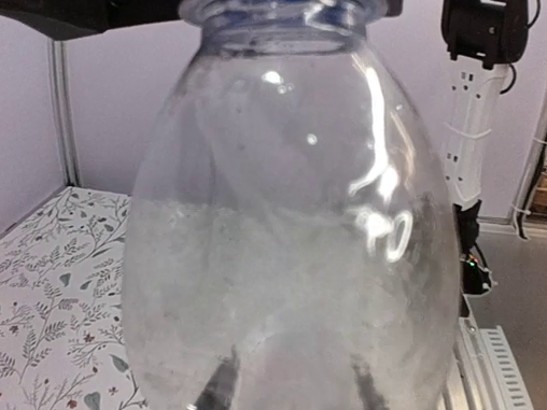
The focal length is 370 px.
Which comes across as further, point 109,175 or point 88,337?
point 109,175

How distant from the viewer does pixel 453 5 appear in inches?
13.34

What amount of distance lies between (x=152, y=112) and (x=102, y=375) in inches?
20.35

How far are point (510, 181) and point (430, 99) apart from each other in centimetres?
25.8

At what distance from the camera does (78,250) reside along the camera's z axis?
21.69 inches

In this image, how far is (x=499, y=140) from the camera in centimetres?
62.4

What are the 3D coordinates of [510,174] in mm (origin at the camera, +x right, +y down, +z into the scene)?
(493, -59, 652)

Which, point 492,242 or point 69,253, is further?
point 492,242

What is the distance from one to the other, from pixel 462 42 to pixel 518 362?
1.341 ft

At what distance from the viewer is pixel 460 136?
397 millimetres

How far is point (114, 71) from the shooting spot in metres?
0.676

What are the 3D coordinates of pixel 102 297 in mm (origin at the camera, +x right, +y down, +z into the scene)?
(-237, 130, 464)

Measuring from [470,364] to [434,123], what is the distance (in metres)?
0.444

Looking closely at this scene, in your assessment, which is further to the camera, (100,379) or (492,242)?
(492,242)

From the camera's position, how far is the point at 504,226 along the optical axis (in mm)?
686

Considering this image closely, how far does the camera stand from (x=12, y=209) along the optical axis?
61.3cm

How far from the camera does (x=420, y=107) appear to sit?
631 millimetres

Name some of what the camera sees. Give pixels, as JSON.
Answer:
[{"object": "labelled bottle", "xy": [292, 257]}]
